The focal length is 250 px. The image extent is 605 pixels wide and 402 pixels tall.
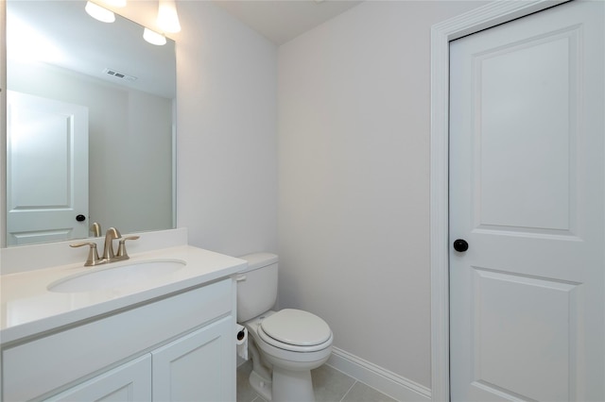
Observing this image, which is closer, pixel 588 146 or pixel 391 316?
pixel 588 146

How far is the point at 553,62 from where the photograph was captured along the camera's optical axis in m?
1.09

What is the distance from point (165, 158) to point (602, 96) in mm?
1982

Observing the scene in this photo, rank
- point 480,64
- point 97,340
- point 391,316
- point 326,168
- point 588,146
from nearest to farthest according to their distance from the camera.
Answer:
point 97,340
point 588,146
point 480,64
point 391,316
point 326,168

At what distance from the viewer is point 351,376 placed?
1610 mm

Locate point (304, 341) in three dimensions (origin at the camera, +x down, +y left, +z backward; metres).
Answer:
(0.70, -0.01, -1.25)

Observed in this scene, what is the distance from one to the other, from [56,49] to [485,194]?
80.3 inches

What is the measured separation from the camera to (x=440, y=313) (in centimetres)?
129

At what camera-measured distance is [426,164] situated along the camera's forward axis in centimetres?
133

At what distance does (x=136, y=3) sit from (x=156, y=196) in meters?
0.98

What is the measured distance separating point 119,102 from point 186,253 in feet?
2.67

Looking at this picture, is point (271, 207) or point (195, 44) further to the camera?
point (271, 207)

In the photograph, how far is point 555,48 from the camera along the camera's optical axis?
1081 mm

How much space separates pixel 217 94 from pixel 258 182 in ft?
2.09

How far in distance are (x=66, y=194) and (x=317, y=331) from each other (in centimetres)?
133

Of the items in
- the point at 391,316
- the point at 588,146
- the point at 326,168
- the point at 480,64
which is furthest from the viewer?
the point at 326,168

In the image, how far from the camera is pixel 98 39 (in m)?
1.17

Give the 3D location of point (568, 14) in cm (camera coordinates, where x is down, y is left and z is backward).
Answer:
(-78, -111, -106)

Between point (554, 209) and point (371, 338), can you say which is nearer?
point (554, 209)

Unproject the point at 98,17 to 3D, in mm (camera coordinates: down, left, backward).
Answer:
(-845, 936, -1160)

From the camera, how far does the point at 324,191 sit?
1.74 m

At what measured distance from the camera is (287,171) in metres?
1.95

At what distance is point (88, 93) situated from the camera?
114 cm
